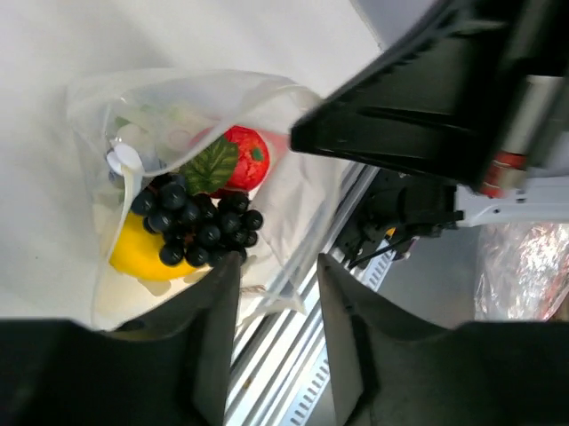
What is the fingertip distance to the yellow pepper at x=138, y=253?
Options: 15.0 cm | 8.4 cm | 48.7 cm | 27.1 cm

15.0 cm

